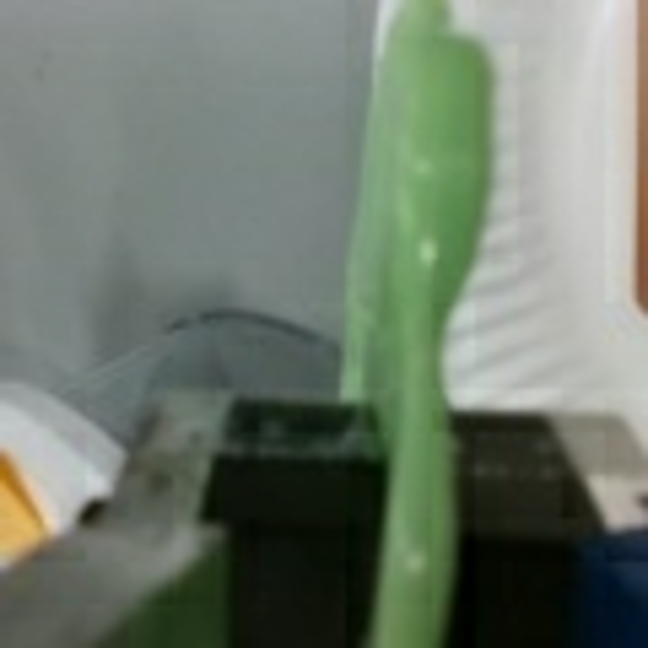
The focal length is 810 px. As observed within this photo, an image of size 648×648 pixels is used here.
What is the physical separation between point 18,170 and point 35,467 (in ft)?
0.609

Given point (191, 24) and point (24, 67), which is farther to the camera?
point (24, 67)

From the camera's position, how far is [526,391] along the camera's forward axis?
0.194 metres

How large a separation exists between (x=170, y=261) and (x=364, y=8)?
0.447 ft

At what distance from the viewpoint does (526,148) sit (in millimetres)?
179

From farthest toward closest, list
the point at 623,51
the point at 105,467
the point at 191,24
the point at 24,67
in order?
1. the point at 24,67
2. the point at 191,24
3. the point at 105,467
4. the point at 623,51

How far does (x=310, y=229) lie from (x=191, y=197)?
0.060 m

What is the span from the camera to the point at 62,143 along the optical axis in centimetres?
33.9

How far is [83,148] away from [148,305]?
0.067m

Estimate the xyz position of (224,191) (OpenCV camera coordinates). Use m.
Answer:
(-0.042, -0.053, 0.275)

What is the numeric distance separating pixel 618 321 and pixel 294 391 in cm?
13.0

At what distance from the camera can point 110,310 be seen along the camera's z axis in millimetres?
359

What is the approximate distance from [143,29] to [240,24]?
0.051 m

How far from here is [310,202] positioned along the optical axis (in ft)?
0.813

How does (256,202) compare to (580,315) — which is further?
(256,202)

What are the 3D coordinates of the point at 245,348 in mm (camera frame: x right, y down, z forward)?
(-38, -1, 296)

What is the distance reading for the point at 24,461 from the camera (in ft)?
0.807

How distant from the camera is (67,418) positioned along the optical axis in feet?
0.721

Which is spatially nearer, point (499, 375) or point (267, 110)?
point (499, 375)

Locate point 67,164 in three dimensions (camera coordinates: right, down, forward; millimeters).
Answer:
(-117, -77, 342)

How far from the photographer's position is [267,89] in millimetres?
244

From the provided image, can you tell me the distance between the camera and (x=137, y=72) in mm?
287

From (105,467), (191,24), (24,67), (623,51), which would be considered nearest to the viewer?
(623,51)
